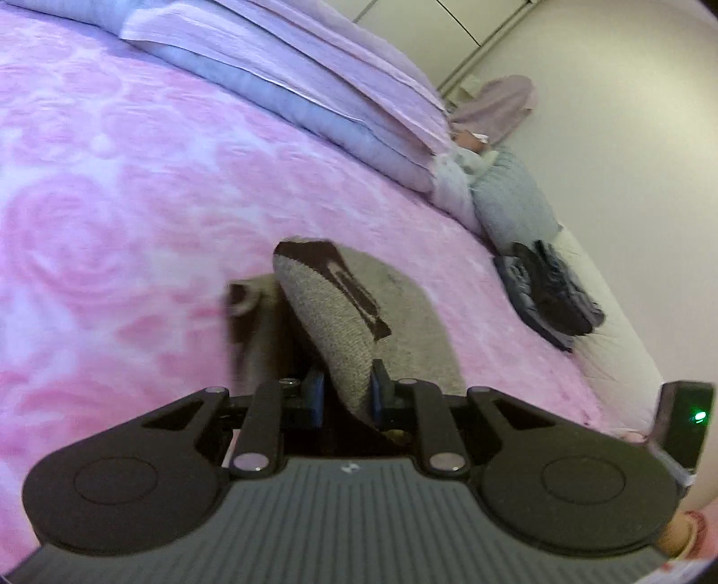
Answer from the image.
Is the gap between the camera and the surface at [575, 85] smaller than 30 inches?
no
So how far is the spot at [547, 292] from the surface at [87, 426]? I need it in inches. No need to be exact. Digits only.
36
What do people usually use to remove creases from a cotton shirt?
A clothes iron
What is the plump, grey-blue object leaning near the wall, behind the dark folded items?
It appears to be a pillow or cushion.
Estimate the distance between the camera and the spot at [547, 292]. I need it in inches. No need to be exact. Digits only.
30
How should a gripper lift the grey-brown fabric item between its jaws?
Pinch a fold firmly, lift slowly
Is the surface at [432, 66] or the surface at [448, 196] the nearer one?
surface at [448, 196]
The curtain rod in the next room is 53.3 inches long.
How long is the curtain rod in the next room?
The curtain rod is 53.3 inches long.
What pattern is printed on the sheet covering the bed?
The sheet has a pattern of large pink flowers.
